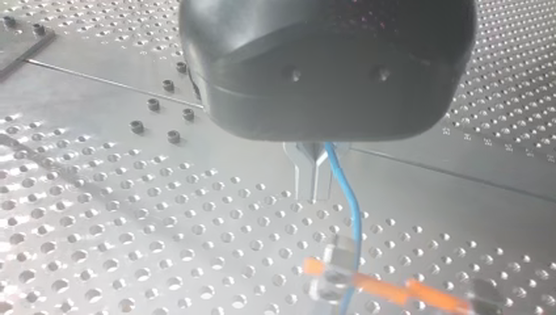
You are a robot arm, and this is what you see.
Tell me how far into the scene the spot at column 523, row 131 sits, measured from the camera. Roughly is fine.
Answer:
around 40 centimeters
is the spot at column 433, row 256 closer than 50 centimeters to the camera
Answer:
yep
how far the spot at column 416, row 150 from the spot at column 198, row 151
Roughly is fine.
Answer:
around 19 centimeters
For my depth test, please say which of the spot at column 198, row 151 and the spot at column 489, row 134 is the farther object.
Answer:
the spot at column 489, row 134
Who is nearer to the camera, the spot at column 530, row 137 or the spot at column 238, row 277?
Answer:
the spot at column 238, row 277
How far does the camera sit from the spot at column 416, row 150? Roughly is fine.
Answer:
around 35 centimeters
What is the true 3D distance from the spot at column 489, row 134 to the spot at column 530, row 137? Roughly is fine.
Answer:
around 4 centimeters
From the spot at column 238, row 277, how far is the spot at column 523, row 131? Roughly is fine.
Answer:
around 32 centimeters
